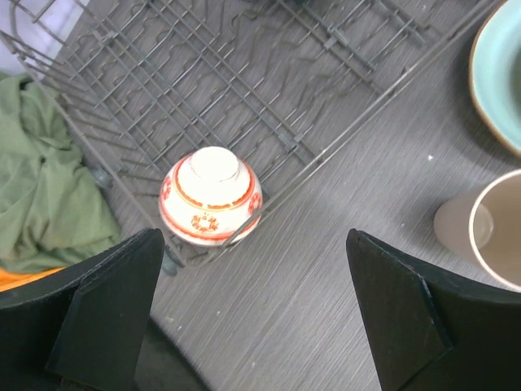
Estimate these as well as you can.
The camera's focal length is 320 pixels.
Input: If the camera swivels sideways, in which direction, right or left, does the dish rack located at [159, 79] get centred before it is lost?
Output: Left
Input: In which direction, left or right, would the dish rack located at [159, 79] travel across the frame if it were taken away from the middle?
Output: Left
